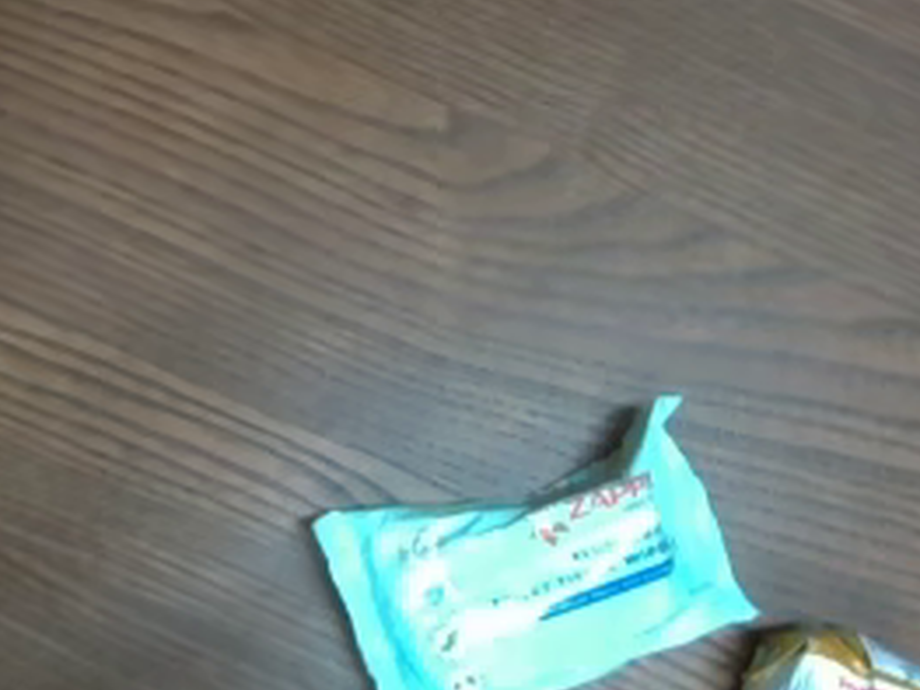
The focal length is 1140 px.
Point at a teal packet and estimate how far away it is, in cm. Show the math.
Pixel: (508, 597)
Edge pixels: (361, 646), (711, 514)
Size in the image = sqrt((711 - 361)^2 + (646 - 514)^2) = 374 px
True size ≈ 12.3 cm
Depth = focal length * true size / size in the image = 1140 * 12.3 / 374 = 37.5 cm
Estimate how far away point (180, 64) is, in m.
0.379
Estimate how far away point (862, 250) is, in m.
0.398
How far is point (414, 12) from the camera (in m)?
0.388
